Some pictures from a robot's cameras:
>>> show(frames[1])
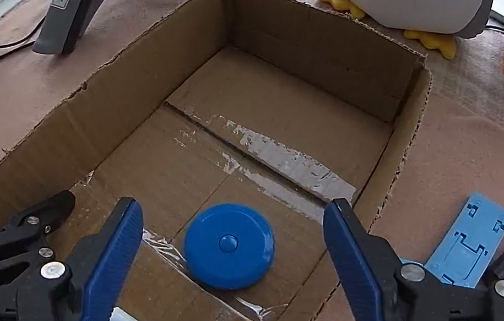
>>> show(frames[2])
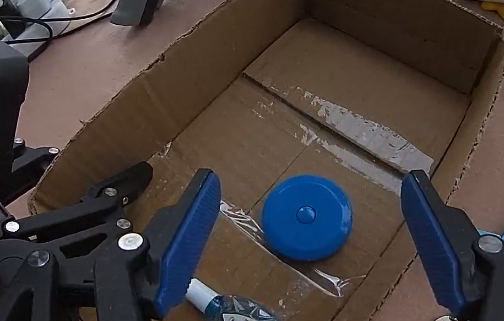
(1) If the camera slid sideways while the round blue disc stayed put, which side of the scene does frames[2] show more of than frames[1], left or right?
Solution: Left
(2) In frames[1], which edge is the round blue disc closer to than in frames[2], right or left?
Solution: Left
